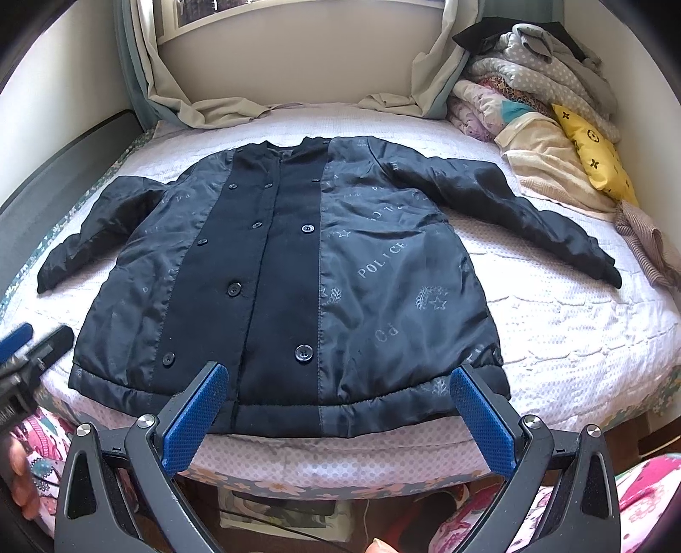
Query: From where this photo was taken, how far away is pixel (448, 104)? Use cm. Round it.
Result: 70 cm.
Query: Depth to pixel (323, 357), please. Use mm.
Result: 197 mm.
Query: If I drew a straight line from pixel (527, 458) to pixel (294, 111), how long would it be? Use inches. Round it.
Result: 41 in.
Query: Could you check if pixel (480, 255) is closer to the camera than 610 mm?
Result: Yes.
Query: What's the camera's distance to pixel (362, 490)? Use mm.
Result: 167 mm.
